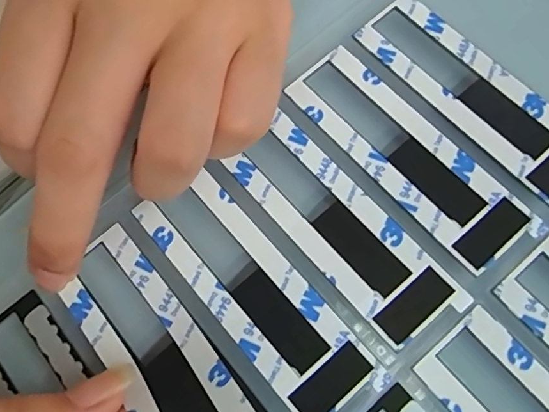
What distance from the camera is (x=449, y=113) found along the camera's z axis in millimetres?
165

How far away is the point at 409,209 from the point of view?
6.13 inches

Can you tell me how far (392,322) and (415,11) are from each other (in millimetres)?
109

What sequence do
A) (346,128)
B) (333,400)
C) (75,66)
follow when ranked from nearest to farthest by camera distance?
(75,66) → (333,400) → (346,128)

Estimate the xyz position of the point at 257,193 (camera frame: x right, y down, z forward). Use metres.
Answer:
(-0.005, -0.004, 0.161)

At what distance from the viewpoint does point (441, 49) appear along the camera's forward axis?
175mm

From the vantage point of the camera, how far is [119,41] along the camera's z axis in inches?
4.61

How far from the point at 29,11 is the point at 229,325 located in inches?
3.86

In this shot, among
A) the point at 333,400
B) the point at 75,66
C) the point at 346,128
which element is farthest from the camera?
the point at 346,128

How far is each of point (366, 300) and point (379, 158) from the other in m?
0.046

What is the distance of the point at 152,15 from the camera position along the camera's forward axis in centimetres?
11.8

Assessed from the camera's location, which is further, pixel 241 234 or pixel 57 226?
pixel 241 234

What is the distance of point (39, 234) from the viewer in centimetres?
13.3

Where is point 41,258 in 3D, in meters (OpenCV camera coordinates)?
(-0.065, 0.015, 0.140)

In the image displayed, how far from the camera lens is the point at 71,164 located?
0.121m

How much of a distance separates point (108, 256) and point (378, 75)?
108 mm

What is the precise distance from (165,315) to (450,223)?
90 millimetres

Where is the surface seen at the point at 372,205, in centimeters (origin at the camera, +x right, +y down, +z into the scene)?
(3.1, 0.0, 15.7)

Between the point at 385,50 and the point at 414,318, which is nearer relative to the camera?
the point at 414,318

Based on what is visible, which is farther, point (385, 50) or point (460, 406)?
point (385, 50)

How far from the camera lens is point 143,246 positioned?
6.21 inches

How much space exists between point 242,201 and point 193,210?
0.017 metres

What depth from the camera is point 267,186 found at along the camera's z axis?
0.161m
